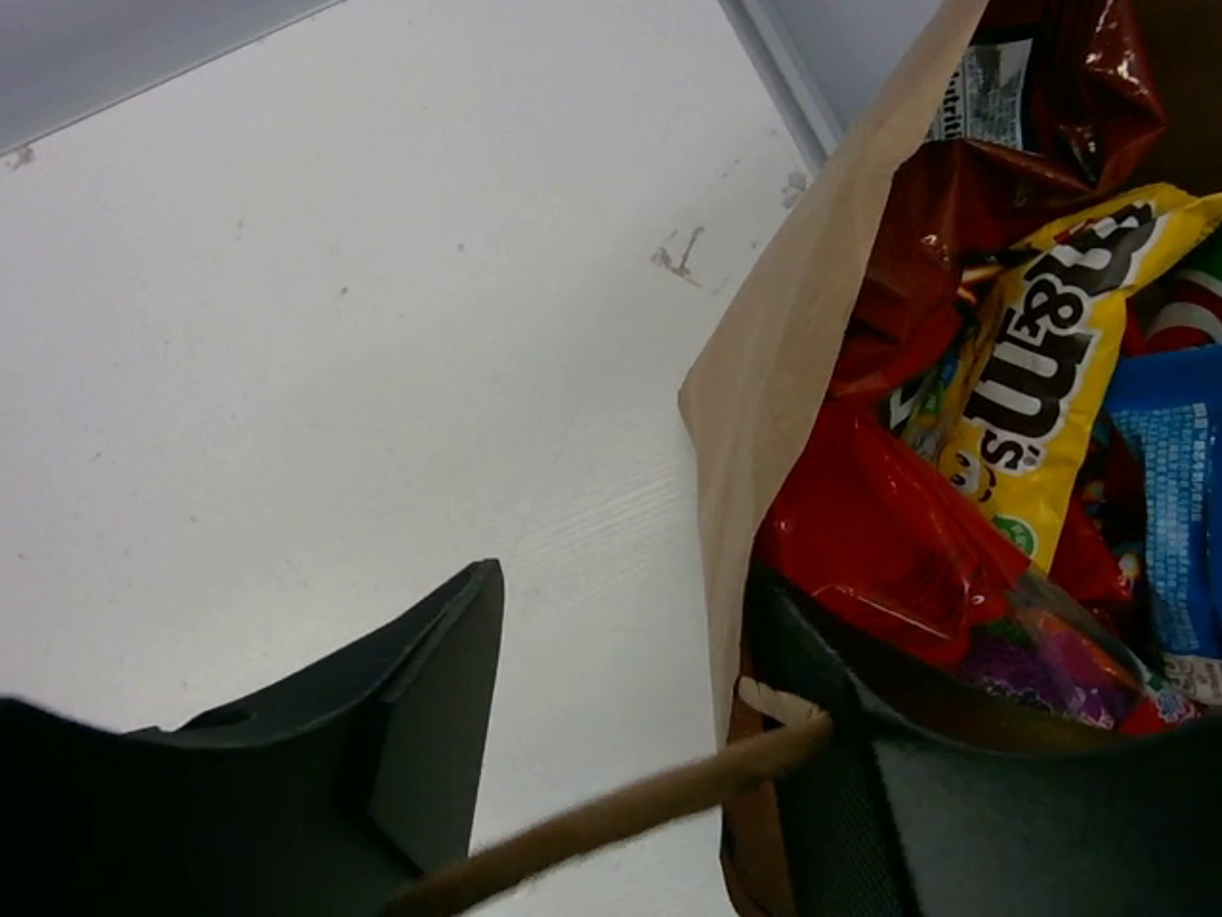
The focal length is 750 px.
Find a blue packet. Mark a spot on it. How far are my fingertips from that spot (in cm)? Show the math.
Where the fingertips would meet: at (619, 561), depth ≈ 14.9 cm
Blue packet: at (1165, 396), depth ≈ 19.6 cm
Forward = object depth − fingertip depth = 19.6 − 14.9 = 4.7 cm
Right of the fingertips ≈ 14.4 cm
Down from the fingertips ≈ -3.7 cm
Distance = √(forward² + right² + down²) = √(4.7² + 14.4² + (-3.7)²) = 15.6 cm
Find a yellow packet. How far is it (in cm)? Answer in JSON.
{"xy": [1003, 421], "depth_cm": 20.7}
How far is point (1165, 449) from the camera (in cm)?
19.7
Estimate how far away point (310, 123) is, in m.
0.471
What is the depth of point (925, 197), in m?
0.195
